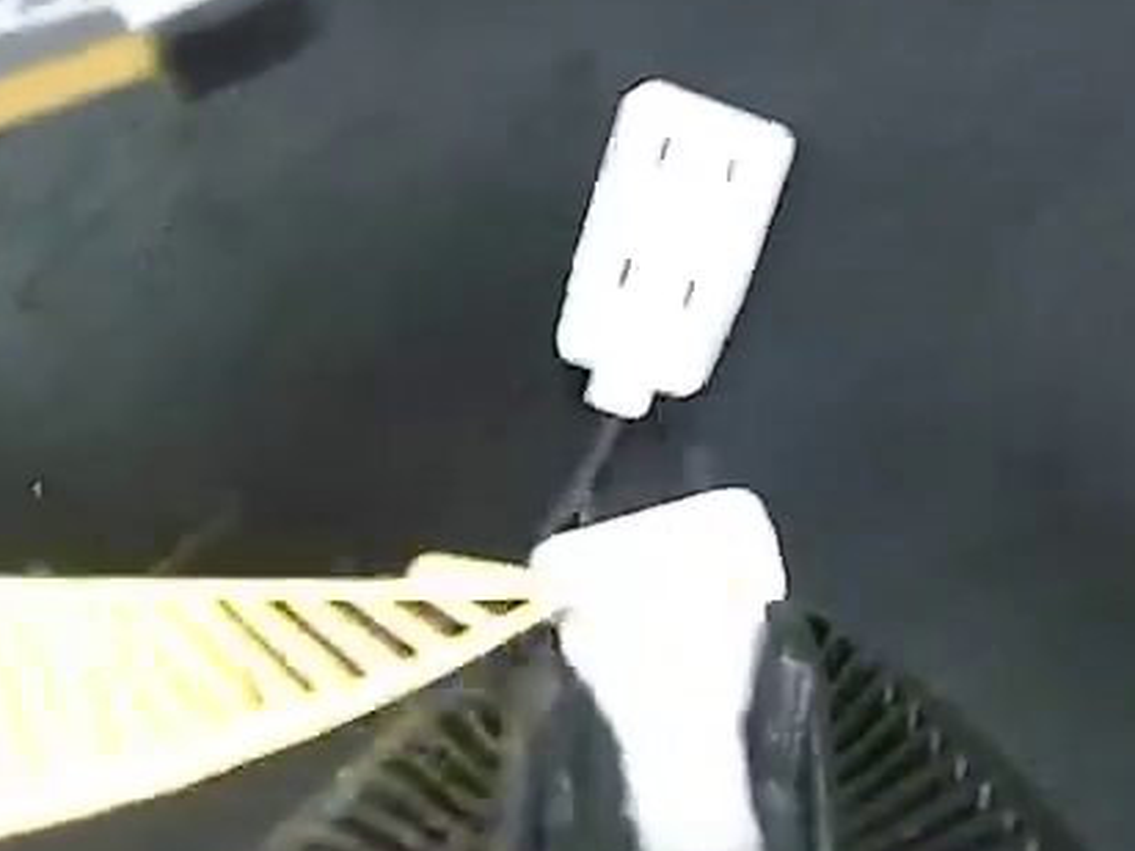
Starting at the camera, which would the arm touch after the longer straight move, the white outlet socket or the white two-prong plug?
The white outlet socket.
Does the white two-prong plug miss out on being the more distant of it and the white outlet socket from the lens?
Yes.
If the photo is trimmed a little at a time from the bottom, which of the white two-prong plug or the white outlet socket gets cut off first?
The white two-prong plug.
